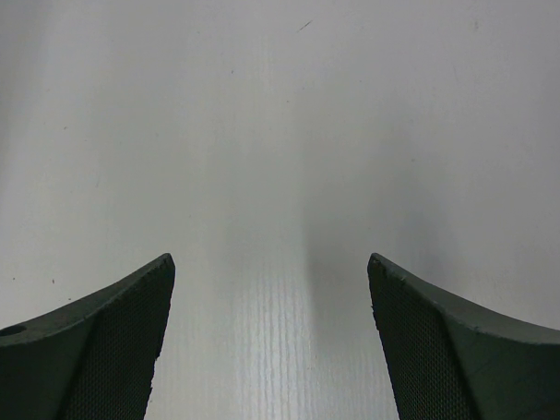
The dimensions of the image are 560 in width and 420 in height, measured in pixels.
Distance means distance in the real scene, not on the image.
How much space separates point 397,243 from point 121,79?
26.4cm

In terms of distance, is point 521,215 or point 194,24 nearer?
point 521,215

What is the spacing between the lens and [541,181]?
0.620 feet

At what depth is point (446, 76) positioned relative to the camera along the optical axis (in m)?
0.217

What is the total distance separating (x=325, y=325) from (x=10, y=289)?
273 mm

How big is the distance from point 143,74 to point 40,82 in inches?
5.06

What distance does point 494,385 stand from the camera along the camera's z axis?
6.5 cm

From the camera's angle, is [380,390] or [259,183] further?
[259,183]

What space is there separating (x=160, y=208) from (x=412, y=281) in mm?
204

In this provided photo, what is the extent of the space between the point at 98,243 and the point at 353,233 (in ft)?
0.650

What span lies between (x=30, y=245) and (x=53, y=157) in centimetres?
8.0

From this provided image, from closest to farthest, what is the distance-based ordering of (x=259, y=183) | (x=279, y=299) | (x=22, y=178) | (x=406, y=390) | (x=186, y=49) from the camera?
(x=406, y=390), (x=279, y=299), (x=259, y=183), (x=186, y=49), (x=22, y=178)

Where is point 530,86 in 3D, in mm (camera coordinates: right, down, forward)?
(139, -69, 201)

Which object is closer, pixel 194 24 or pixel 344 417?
pixel 344 417

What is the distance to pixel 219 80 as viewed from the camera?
0.897 feet

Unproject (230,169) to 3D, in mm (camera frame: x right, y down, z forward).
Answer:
(-35, -29, 254)

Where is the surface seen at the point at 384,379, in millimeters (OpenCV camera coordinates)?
(56, 92, 194)

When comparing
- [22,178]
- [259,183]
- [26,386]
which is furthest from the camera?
[22,178]

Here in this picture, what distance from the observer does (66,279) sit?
283 millimetres

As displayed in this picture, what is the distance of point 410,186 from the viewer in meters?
0.211

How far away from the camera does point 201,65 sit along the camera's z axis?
28.2 cm

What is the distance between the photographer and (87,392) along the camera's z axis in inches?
3.13

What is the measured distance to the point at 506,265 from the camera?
18.6cm
